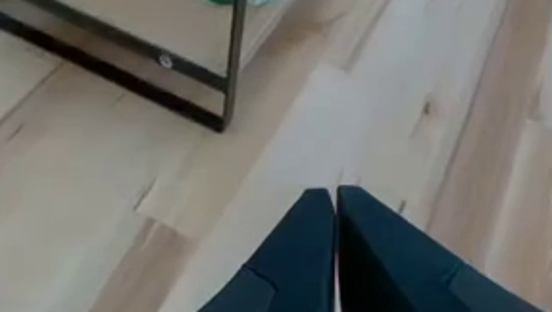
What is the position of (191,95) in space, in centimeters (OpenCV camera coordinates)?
(-5.0, -3.6, 36.4)

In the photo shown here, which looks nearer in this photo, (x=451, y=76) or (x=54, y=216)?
(x=54, y=216)

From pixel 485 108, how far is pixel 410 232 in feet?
1.08

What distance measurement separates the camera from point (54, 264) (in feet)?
0.96

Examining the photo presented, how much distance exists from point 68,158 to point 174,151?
5.5 cm

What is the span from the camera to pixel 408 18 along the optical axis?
1.431 ft

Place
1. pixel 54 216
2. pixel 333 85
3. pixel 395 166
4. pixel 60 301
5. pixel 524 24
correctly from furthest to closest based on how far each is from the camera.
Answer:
1. pixel 524 24
2. pixel 333 85
3. pixel 395 166
4. pixel 54 216
5. pixel 60 301

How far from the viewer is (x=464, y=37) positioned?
433 mm

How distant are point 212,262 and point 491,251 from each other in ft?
0.48

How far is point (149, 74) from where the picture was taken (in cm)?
36.9

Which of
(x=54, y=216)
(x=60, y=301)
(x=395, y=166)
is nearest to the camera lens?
(x=60, y=301)

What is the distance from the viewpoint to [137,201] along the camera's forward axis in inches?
12.58

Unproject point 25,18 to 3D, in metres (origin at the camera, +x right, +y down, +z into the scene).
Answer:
(-0.156, -0.086, 0.382)

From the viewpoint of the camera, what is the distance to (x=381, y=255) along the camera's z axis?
79mm

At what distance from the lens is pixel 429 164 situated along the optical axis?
36.1cm

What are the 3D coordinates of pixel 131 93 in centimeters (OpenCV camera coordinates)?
(-8.4, -3.7, 36.1)

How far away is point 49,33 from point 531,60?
0.32 meters

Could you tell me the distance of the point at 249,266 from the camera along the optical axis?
7.6 cm

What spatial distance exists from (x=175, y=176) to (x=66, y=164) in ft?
0.19

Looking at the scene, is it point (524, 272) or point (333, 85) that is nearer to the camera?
point (524, 272)

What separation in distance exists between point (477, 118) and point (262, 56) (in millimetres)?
140

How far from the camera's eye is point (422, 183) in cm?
35.2

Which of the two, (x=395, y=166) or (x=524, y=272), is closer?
(x=524, y=272)
